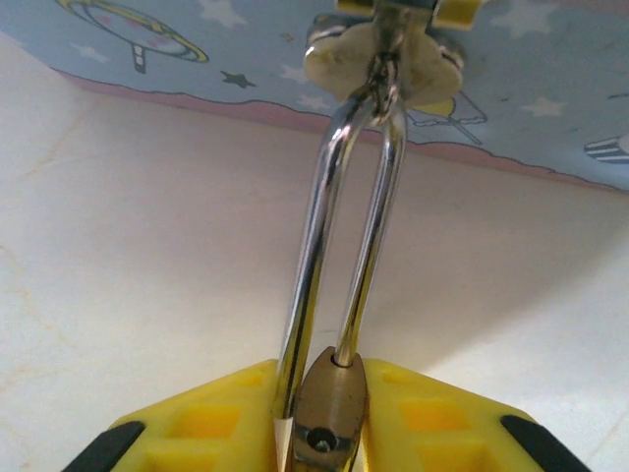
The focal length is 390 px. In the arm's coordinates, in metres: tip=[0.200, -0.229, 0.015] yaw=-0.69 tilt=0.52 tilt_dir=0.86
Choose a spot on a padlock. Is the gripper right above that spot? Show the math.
Padlock: at (330, 418)
Going straight down, the gripper lands at: (321, 379)
Error right in the image ≈ 0.002 m
Error up in the image ≈ -0.002 m
Image right, in the arm's axes = (cos(yaw), sin(yaw)) = (cos(-0.69), sin(-0.69)) = (0.771, -0.637)
Image up, in the arm's axes = (-sin(yaw), cos(yaw)) = (0.637, 0.771)
Move = error right × image right + error up × image up = 0.002 × (0.771, -0.637) + (-0.002) × (0.637, 0.771) = (0.000, -0.003) m
Goal = tip + move = (0.200, -0.229) + (0.000, -0.003) = (0.200, -0.232) m
Length of the move = √(0.000² + (-0.003)²) = 0.003 m
Lined up (within 0.02 m)? 0.003 < 0.02, so yes
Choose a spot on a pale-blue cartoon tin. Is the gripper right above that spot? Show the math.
Pale-blue cartoon tin: at (197, 39)
Going straight down, the gripper lands at: (321, 379)
Error right in the image ≈ -0.020 m
Error up in the image ≈ 0.063 m
Image right, in the arm's axes = (cos(yaw), sin(yaw)) = (cos(-0.69), sin(-0.69)) = (0.771, -0.637)
Image up, in the arm's axes = (-sin(yaw), cos(yaw)) = (0.637, 0.771)
Move = error right × image right + error up × image up = -0.020 × (0.771, -0.637) + 0.063 × (0.637, 0.771) = (0.025, 0.061) m
Goal = tip + move = (0.200, -0.229) + (0.025, 0.061) = (0.225, -0.168) m
Length of the move = √(0.025² + 0.061²) = 0.066 m
Lined up (within 0.02 m)? 0.066 ≥ 0.02, so no
